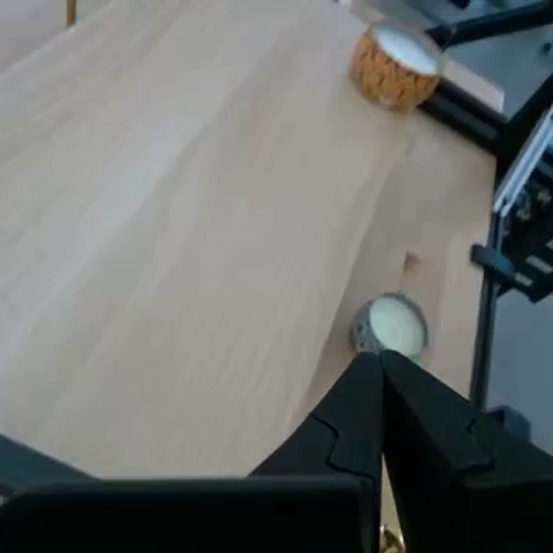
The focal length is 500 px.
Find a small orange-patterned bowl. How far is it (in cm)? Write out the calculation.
Position in the image: (395, 68)
Edge pixels: (357, 49), (435, 83)
Apparent span = √((435 − 357)² + (83 − 49)²) = 85 px
Actual span ≈ 6.0 cm
Depth = focal length × actual span / apparent span = 500 × 6.0 / 85 = 35.3 cm
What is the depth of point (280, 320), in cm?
23.0
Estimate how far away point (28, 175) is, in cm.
21.4
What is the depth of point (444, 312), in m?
0.49
